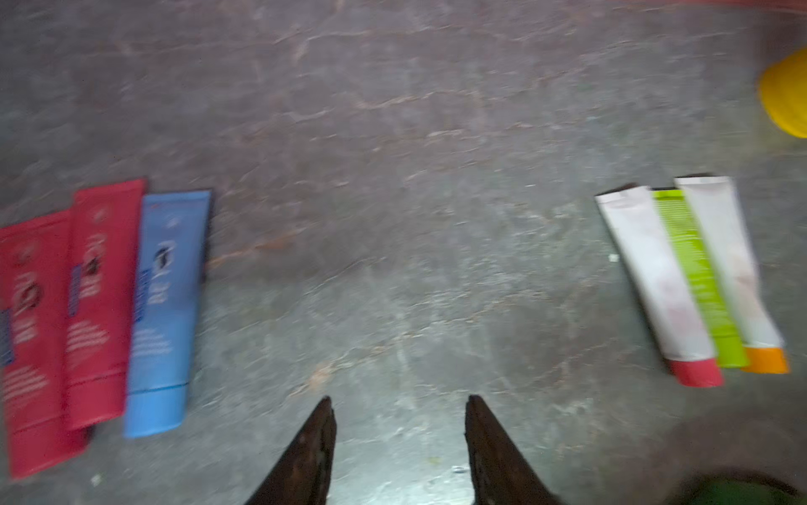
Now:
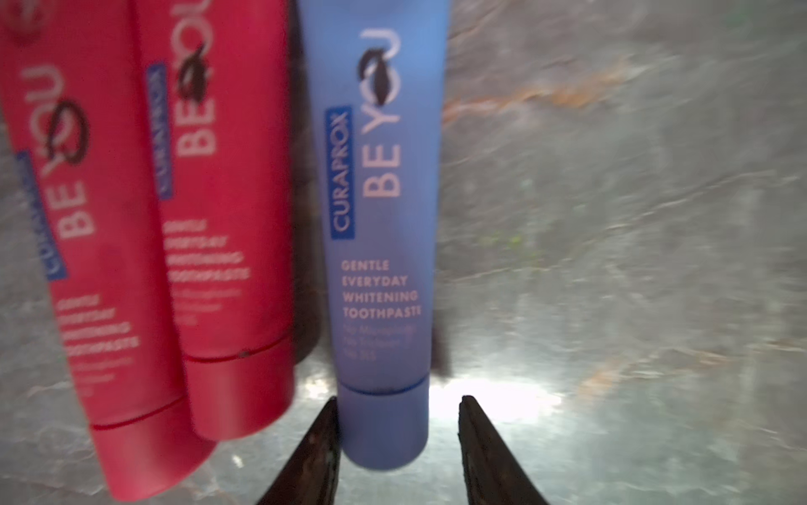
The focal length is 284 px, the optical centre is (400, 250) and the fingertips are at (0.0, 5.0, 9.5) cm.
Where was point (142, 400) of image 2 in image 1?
[42, 413]
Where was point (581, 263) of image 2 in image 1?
[295, 313]
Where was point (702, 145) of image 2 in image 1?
[338, 252]
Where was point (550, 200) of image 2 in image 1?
[273, 287]
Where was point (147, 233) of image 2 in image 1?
[61, 333]
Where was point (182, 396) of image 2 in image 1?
[65, 413]
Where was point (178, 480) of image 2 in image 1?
[56, 461]
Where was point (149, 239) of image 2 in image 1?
[61, 335]
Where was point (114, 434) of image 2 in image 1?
[23, 434]
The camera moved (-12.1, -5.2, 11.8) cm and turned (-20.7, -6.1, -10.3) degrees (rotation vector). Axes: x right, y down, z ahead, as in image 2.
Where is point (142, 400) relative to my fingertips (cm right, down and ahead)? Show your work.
Match in image 1: (42, 413)
Lens distortion: small
Without the rotation = (42, 413) rotated by (20.7, 6.1, 10.3) degrees = (125, 237)
Parallax in y = 237 − 400 = -163 px
Pixels from centre = 237 − 250 = -13 px
Depth = (focal length × move down − pixels from centre × move ahead) / parallax = (284 × (-5.2) − (-13) × 11.8) / (-163) = (-1476.8 − (-153.4)) / (-163) = -1323.4 / (-163) = 8.1 cm
Right of the camera ≈ -7.4 cm
Down from the camera ≈ 4.0 cm
From the fingertips = (right, down, depth) − fingertips = (-7.4, 4.0, 8.1) − (0.0, 5.0, 9.5) = (-7.4, -1.0, -1.4) cm
Would closing now pinch that exact spot? no
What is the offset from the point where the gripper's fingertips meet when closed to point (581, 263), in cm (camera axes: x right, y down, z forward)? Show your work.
Match in image 1: (295, 313)
Lens distortion: small
Without the rotation = (295, 313) rotated by (20.7, 6.1, 10.3) degrees = (329, 193)
Parallax in x = 329 − 581 = -252 px
Pixels from centre = 329 − 400 = -71 px
Depth = (focal length × move right − pixels from centre × move ahead) / parallax = (284 × (-12.1) − (-71) × 11.8) / (-252) = (-3436.4 − (-837.8)) / (-252) = -2598.6 / (-252) = 10.3 cm
Right of the camera = (x − centre x) × depth / focal length = (581 − 400) × 10.3 / 284 = 6.6 cm
Down from the camera = (y − centre y) × depth / focal length = (263 − 250) × 10.3 / 284 = 0.5 cm
From the fingertips = (right, down, depth) − fingertips = (6.6, 0.5, 10.3) − (0.0, 5.0, 9.5) = (6.6, -4.5, 0.8) cm
Would closing now pinch that exact spot? no
